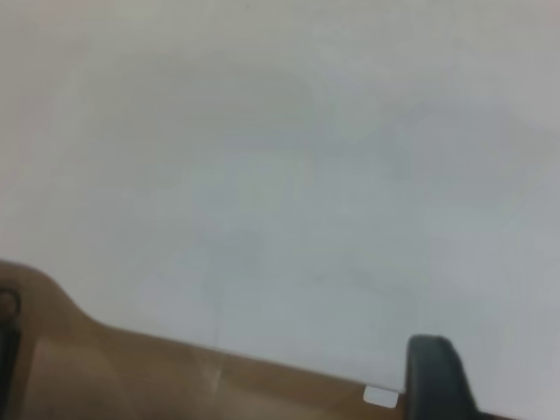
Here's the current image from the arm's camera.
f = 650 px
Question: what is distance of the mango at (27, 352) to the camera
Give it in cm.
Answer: I can't answer that: there isn't a mango in the photo.

